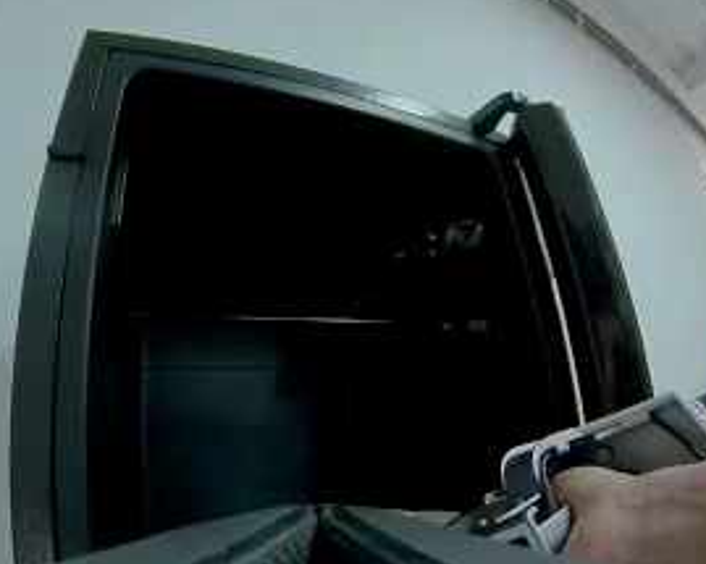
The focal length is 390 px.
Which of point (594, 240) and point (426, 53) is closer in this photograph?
point (594, 240)

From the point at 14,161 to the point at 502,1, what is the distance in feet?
5.055

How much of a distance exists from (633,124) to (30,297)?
1983mm

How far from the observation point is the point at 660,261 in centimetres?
123.3

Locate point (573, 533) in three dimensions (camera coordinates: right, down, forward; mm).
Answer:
(103, 111, 149)

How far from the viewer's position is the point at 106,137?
0.674 ft

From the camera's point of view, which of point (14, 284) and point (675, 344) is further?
point (675, 344)

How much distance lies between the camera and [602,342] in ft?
0.928

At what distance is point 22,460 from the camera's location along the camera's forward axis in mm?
131

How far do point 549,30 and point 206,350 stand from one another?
5.514ft

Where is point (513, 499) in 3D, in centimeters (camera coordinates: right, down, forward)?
(9.0, 11.8, 19.3)

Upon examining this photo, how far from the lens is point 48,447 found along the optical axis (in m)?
0.137

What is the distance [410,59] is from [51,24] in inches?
30.43

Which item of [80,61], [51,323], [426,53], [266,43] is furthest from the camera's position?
[426,53]

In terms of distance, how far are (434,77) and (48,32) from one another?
0.832m

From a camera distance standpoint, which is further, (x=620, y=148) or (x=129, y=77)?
(x=620, y=148)

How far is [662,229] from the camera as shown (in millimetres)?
1311

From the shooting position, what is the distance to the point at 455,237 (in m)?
0.390

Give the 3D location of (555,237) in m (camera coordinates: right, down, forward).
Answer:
(0.175, -0.040, 0.328)

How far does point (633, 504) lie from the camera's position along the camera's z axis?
145 millimetres

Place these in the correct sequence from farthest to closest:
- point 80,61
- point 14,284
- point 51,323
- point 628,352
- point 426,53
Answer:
point 426,53
point 14,284
point 628,352
point 80,61
point 51,323

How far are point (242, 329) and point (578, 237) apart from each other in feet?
1.382

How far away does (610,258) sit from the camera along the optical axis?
0.306 meters
